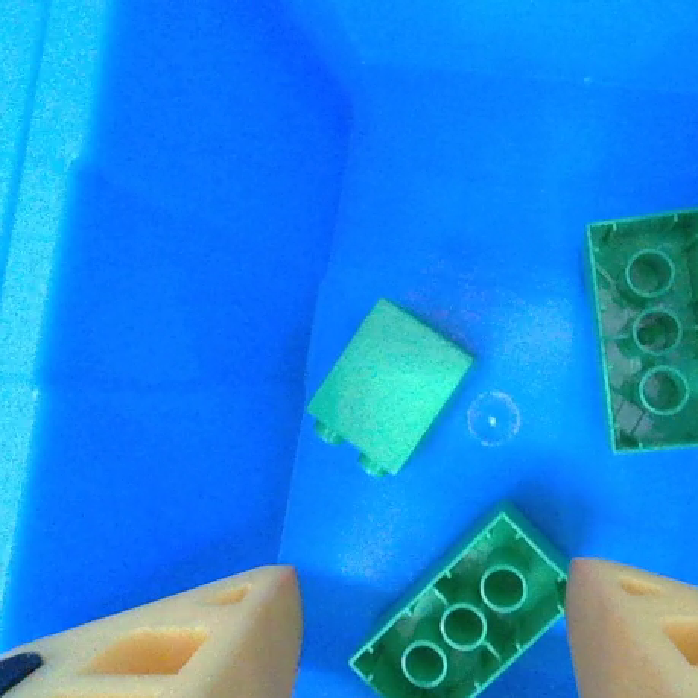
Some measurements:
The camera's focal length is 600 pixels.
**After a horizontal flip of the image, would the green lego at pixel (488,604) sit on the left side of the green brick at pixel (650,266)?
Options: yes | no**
no

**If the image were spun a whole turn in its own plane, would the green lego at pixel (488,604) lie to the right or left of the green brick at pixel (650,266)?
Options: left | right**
left

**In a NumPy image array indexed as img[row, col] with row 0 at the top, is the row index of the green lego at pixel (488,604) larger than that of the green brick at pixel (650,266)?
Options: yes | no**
yes

